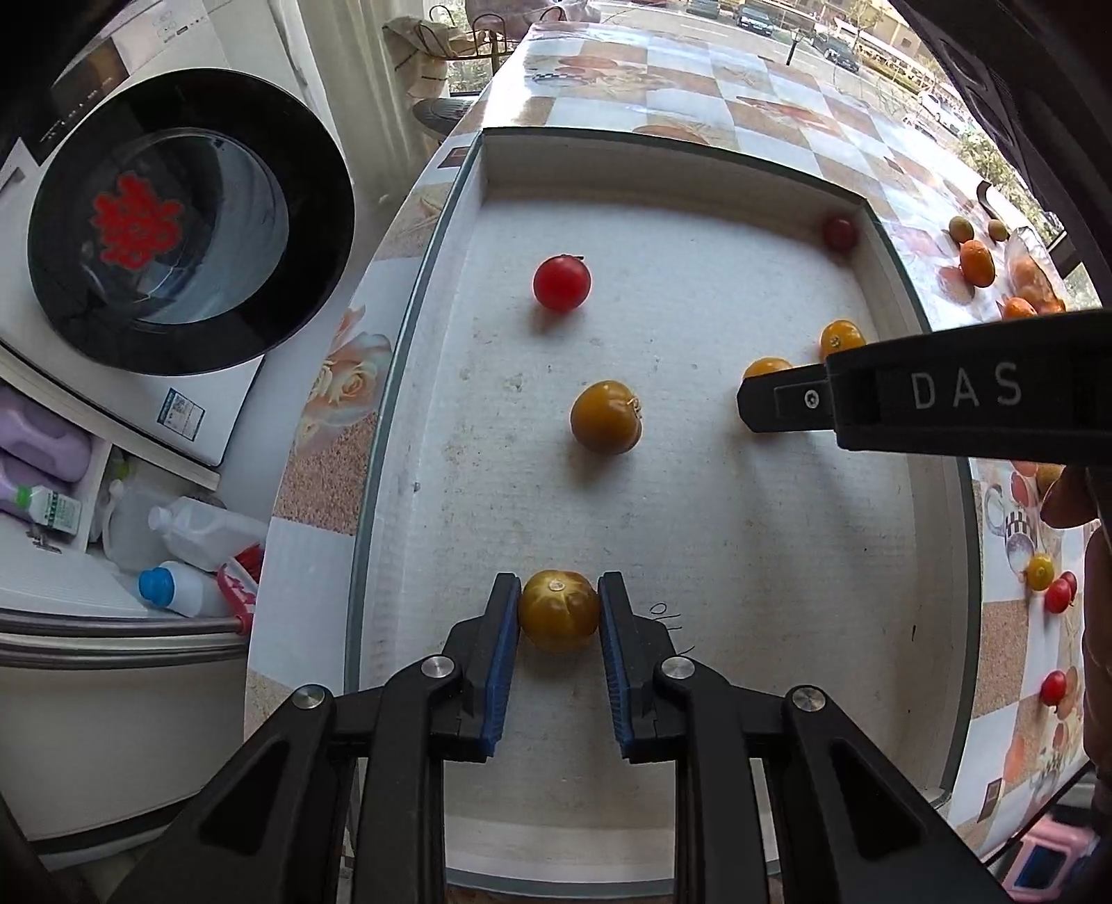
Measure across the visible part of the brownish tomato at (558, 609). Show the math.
True size ≈ 2.3 cm
Edges: (553, 652), (564, 570)
Size in the image = sqrt((564 - 553)^2 + (652 - 570)^2) = 83 px
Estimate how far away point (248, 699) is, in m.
0.118
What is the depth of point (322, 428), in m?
0.150
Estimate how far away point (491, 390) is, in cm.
14.9
